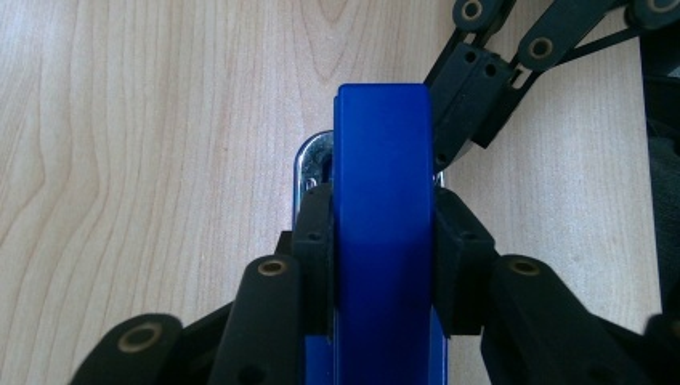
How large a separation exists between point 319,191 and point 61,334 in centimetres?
12.6

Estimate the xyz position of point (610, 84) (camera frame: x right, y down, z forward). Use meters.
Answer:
(0.114, -0.046, 0.146)

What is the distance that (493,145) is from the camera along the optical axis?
14.3cm

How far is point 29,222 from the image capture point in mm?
144

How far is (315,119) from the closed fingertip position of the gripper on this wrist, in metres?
0.06

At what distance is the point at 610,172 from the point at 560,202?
0.03m

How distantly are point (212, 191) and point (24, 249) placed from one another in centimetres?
8.1

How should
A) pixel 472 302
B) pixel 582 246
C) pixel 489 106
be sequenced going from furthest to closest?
1. pixel 582 246
2. pixel 489 106
3. pixel 472 302

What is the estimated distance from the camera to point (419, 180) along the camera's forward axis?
0.245 ft

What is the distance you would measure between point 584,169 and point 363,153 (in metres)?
0.12

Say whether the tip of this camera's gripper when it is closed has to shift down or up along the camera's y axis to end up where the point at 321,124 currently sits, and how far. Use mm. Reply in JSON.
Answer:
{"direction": "up", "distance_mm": 36}

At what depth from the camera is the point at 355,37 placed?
15.3cm

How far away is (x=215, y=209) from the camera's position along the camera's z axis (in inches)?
5.60

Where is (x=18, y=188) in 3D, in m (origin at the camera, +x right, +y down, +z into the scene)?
(-0.137, -0.002, 0.147)

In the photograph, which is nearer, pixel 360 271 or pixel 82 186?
pixel 360 271

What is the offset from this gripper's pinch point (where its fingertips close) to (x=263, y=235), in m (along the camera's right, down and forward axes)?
(-0.040, 0.009, 0.026)

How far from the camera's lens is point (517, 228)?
0.14m

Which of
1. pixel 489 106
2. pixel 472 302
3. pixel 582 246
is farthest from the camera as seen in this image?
pixel 582 246

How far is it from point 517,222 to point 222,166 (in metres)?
0.12

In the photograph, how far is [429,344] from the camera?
0.07 m

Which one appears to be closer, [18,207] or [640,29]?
[640,29]

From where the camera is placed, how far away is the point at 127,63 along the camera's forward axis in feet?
0.51

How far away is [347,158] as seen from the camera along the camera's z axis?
7.5 cm

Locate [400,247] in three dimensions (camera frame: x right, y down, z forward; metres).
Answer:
(0.013, 0.012, 0.073)

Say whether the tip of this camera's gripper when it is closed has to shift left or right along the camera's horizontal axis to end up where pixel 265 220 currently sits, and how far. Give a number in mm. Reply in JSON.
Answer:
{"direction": "left", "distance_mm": 40}

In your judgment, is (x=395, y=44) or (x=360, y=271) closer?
(x=360, y=271)
